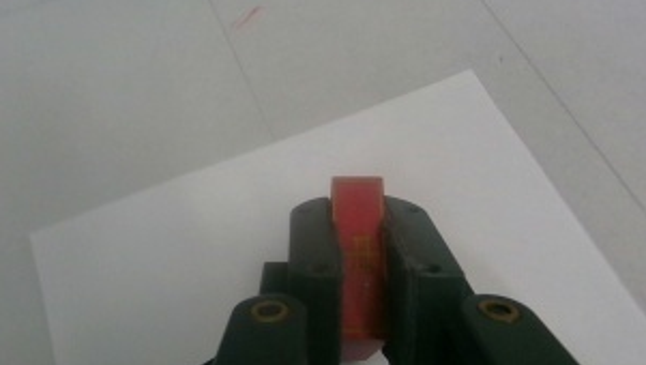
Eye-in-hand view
### Give the depth of point 363,353 relative to the camera. Give it in m.
About 0.097 meters.

### Give the depth of the red block near 357,263 relative to the camera. Give it in m.
About 0.094 meters.

### Give the depth of point 217,31 relative to the camera. Give it in m.
About 0.170 meters.

